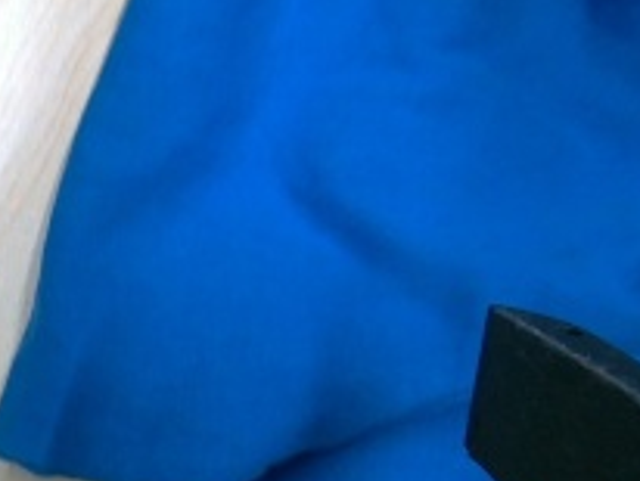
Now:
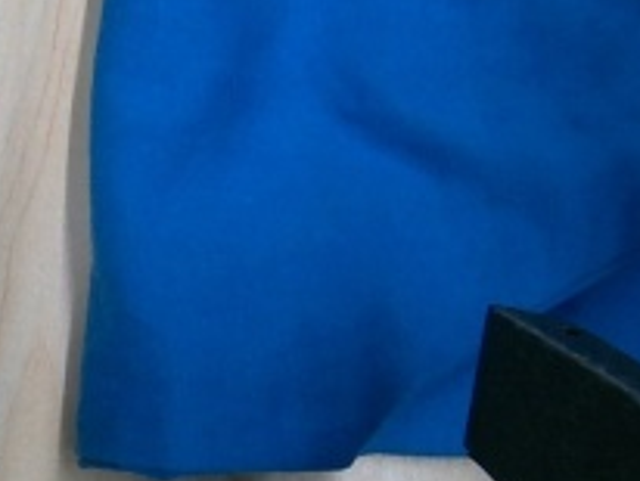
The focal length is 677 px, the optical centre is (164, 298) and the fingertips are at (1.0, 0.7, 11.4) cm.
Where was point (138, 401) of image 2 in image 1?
[39, 405]
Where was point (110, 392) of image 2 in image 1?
[21, 393]
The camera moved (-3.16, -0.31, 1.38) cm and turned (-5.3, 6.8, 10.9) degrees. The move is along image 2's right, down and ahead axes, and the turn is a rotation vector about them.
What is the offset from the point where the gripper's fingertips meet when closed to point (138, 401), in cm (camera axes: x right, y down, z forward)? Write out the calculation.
Same point in image 1: (39, 405)
Lens distortion: small
With the camera's turn undone = (39, 405) rotated by (5.3, -6.8, -10.9) degrees = (-27, 374)
Shift in x = -27 - 138 = -165 px
Pixels from centre = -27 - 164 = -191 px
Depth = (focal length × move right - pixels from centre × move ahead) / shift = (677 × (-3.16) - (-191) × 1.38) / (-165) = (-2139.32 - (-263.58)) / (-165) = -1875.74 / (-165) = 11.4 cm
Right of the camera = (x - centre x) × depth / focal length = (138 - 164) × 11.4 / 677 = -0.4 cm
Down from the camera = (y - centre y) × depth / focal length = (401 - 298) × 11.4 / 677 = 1.7 cm
From the fingertips = (right, down, depth) - fingertips = (-0.4, 1.7, 11.4) - (1.0, 0.7, 11.4) = (-1.4, 1.0, 0.0) cm
Would the fingertips close on that exact spot? yes
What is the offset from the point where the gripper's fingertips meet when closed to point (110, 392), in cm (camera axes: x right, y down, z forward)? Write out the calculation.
Same point in image 1: (21, 393)
Lens distortion: small
With the camera's turn undone = (21, 393) rotated by (5.3, -6.8, -10.9) degrees = (-48, 366)
Shift in x = -48 - 110 = -158 px
Pixels from centre = -48 - 164 = -212 px
Depth = (focal length × move right - pixels from centre × move ahead) / shift = (677 × (-3.16) - (-212) × 1.38) / (-158) = (-2139.32 - (-292.56)) / (-158) = -1846.76 / (-158) = 11.7 cm
Right of the camera = (x - centre x) × depth / focal length = (110 - 164) × 11.7 / 677 = -0.9 cm
Down from the camera = (y - centre y) × depth / focal length = (392 - 298) × 11.7 / 677 = 1.6 cm
From the fingertips = (right, down, depth) - fingertips = (-0.9, 1.6, 11.7) - (1.0, 0.7, 11.4) = (-1.9, 0.9, 0.3) cm
Would the fingertips close on that exact spot? yes
